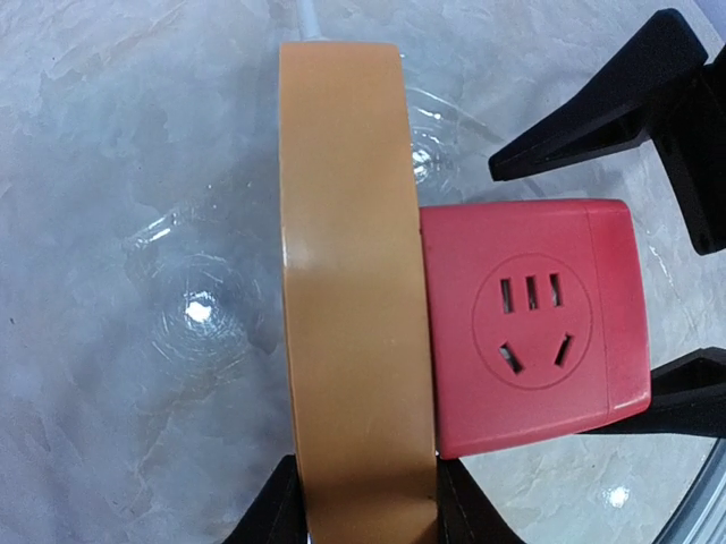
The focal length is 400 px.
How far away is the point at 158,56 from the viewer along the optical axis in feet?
0.446

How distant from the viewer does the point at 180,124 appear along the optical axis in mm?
134

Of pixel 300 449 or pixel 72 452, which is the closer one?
pixel 300 449

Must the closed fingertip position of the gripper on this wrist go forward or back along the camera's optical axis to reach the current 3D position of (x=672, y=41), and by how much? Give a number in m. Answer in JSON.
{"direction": "back", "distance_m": 0.022}

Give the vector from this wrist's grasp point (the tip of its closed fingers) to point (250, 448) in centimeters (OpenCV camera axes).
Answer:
(-4.0, 0.9, 2.9)

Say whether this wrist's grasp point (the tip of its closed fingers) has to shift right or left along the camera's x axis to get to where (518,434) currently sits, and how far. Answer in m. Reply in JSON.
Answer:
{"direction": "right", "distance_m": 0.033}

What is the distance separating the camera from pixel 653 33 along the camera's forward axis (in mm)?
76

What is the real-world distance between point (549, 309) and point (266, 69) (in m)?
0.137

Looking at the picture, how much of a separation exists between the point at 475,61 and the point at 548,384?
0.158 m

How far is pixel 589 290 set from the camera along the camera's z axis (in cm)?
8.5

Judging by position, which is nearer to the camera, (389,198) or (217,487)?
(389,198)

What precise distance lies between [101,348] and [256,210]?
0.074 meters

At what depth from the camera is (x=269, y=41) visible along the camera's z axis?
0.487 feet

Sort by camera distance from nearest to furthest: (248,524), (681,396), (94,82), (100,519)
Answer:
(248,524) < (681,396) < (100,519) < (94,82)

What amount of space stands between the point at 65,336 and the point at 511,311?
0.464 ft

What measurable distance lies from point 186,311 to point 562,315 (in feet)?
0.371

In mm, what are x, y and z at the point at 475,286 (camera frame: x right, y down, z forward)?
(24, 3, 85)

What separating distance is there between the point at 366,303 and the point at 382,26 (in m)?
0.145

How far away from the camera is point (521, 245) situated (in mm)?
86

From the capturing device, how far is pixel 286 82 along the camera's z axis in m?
0.086

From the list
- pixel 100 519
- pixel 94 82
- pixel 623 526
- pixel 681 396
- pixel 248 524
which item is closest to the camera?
pixel 248 524

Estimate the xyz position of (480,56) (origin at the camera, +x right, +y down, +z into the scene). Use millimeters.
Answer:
(58, -108, 174)

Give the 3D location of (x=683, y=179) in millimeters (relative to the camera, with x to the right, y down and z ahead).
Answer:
(112, -33, 107)

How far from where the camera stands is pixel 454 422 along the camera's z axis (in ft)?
0.264

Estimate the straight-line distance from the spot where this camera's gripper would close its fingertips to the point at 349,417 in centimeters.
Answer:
2.5

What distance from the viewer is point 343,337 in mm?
82

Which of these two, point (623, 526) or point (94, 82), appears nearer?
point (94, 82)
